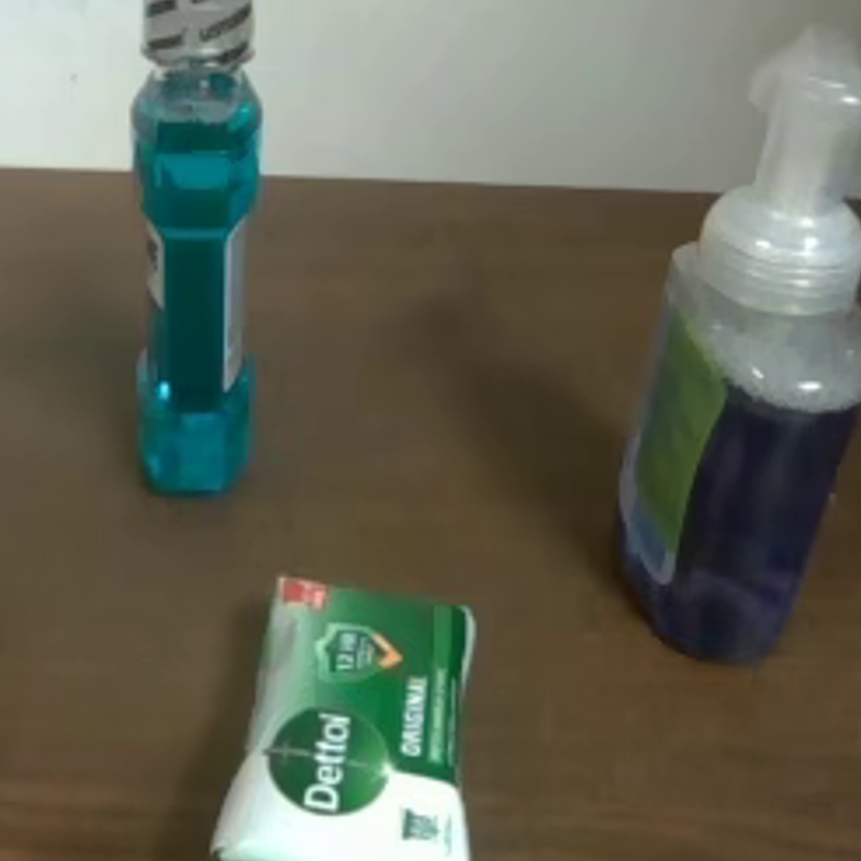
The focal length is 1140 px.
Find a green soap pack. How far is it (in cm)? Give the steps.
Location: (341, 838)
Endpoints: (249, 742), (456, 778)
Size in the image = sqrt((456 - 249)^2 + (778 - 742)^2) = 210 px
True size: about 4.8 cm
Depth = focal length * true size / size in the image = 1140 * 4.8 / 210 = 26.1 cm
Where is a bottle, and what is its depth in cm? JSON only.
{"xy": [761, 365], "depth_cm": 29.5}
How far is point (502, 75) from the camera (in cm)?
60.9
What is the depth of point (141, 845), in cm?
27.1
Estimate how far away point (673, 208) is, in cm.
63.0
